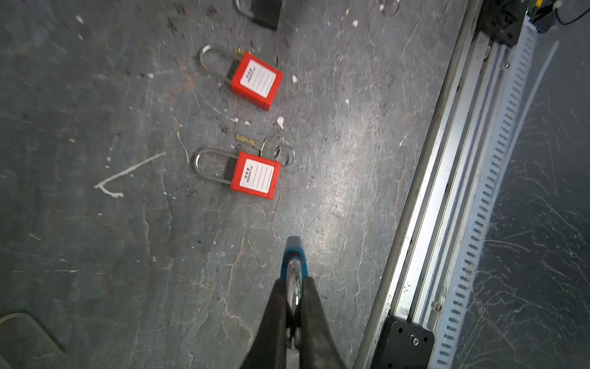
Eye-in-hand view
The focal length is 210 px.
The white label at (259,77) measures 1.2 in across.
The distance of the black padlock at (263,13) from the white label at (259,77) is about 3.0 in.
